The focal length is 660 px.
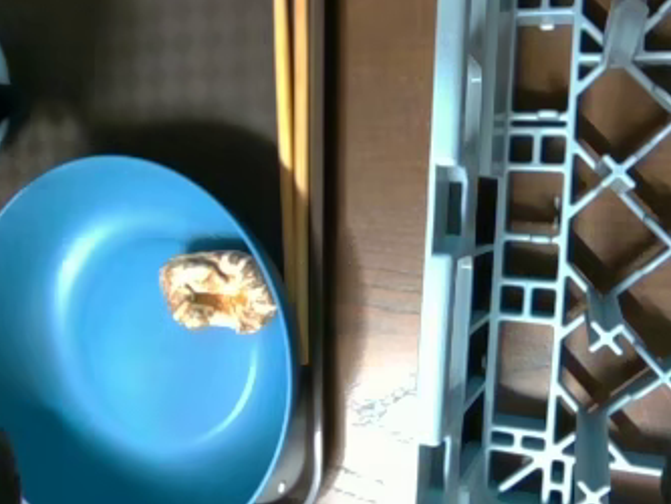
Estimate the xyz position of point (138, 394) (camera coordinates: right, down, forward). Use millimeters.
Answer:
(-113, 82, 379)

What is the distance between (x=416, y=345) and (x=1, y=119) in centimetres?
26.1

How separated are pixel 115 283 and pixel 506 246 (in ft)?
0.725

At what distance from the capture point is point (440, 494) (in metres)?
0.238

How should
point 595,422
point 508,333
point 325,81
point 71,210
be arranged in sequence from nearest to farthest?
point 595,422
point 508,333
point 325,81
point 71,210

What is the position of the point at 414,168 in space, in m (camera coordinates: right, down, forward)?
(0.038, -0.041, 0.318)

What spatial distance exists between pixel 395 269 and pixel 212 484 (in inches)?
5.72

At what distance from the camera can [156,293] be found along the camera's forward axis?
1.218 ft

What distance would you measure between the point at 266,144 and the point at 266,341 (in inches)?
4.09

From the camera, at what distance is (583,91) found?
28.8 cm

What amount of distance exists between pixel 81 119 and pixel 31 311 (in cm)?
11.4

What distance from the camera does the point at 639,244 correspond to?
0.285 m

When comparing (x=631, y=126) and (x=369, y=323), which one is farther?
(x=369, y=323)

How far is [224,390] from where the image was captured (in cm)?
35.9

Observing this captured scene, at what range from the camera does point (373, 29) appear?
0.319m

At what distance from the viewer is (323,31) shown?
32.7cm

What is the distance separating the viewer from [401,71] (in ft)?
1.037

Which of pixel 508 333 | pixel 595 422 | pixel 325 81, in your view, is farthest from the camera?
pixel 325 81

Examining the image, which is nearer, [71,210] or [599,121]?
[599,121]

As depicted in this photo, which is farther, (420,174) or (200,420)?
(200,420)

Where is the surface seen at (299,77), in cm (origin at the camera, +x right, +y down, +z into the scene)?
(-1.8, -8.7, 32.5)

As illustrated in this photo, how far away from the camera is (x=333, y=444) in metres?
0.344

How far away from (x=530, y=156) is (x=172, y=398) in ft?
0.764
